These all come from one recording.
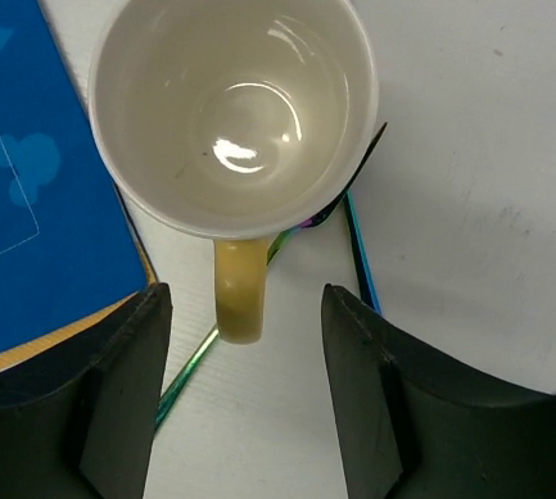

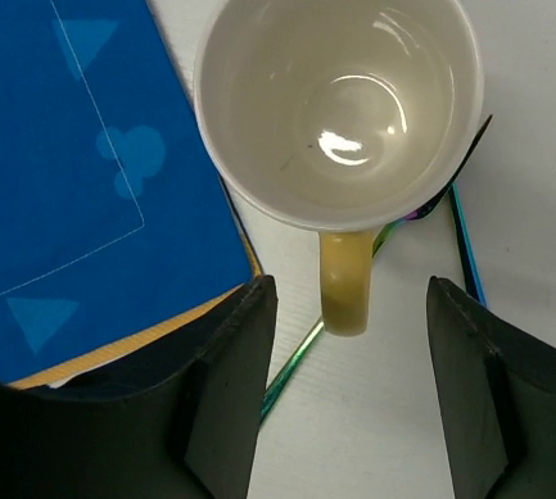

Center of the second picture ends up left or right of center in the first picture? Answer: Left.
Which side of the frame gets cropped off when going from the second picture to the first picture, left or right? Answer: Left.
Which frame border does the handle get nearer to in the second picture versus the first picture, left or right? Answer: Right.
